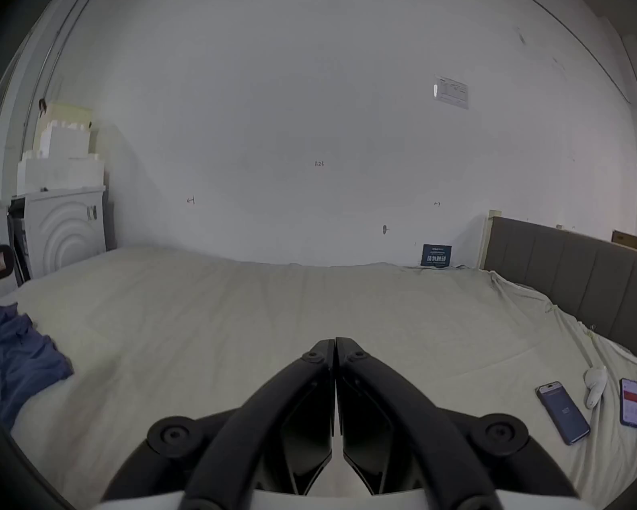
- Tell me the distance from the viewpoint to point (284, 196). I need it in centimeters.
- 103.5 cm, roughly.
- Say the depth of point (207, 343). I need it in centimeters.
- It's about 43.5 cm away.
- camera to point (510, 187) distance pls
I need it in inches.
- Depth: 39.4 in.
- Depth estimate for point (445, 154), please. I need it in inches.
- It's about 38.2 in away.
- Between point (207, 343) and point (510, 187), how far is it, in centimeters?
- 160.7 cm
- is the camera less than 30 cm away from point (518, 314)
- no
